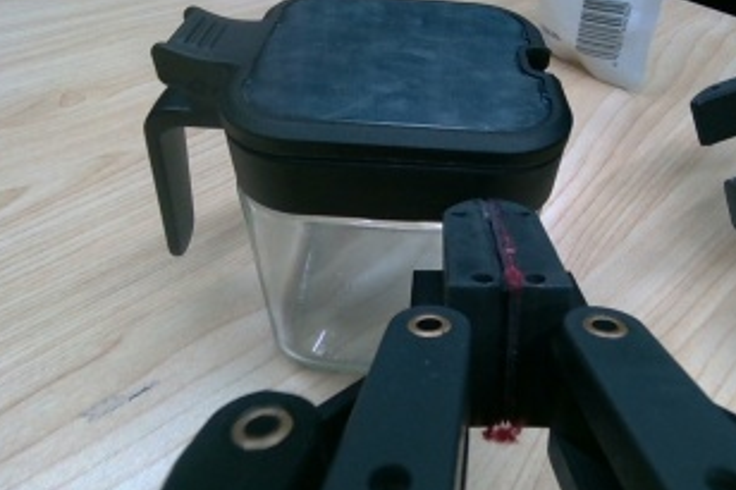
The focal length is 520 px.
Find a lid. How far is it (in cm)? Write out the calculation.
Position in the image: (381, 94)
Edges: (194, 96), (569, 116)
Size in pixels = √((569 - 194)² + (116 - 96)²) = 376 px
True size ≈ 8.7 cm
Distance = focal length · true size / size in pixels = 520 · 8.7 / 376 = 12.0 cm
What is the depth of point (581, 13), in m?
0.289
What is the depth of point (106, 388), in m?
0.146
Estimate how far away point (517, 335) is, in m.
0.079
